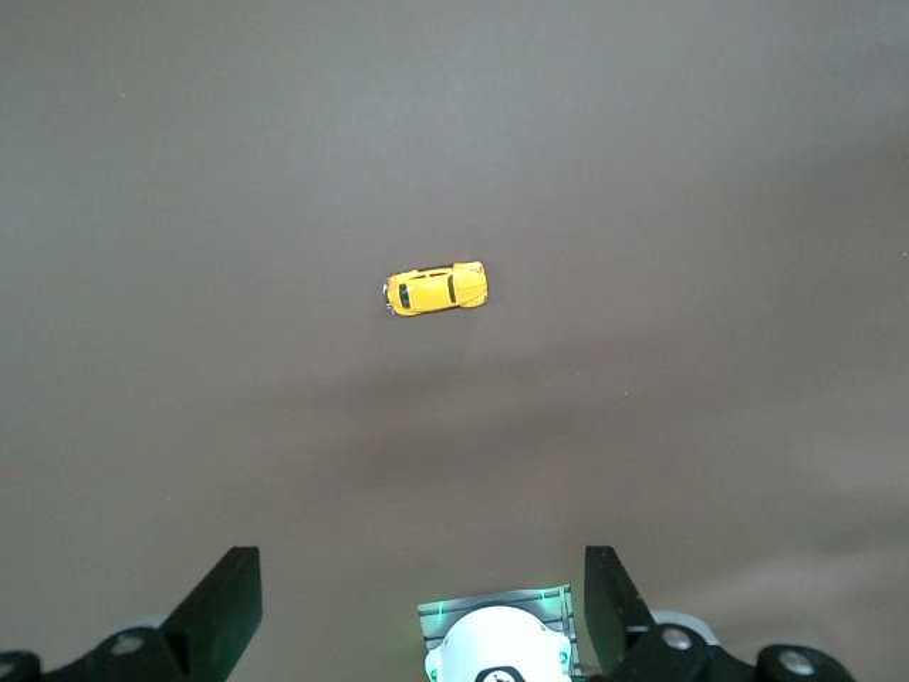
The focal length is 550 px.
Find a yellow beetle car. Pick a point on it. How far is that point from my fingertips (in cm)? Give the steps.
Where the fingertips would meet: pixel (424, 555), depth ≈ 16.4 cm
Yellow beetle car: pixel (415, 291), depth ≈ 56.9 cm
Ahead = object depth − fingertip depth = 56.9 − 16.4 = 40.5 cm
Right of the fingertips ≈ -3.5 cm
Down from the fingertips ≈ -11.9 cm
Distance = √(ahead² + right² + down²) = √(40.5² + (-3.5)² + (-11.9)²) = 42.4 cm
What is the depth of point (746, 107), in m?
0.565
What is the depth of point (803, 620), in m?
0.713
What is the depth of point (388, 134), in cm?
56.3
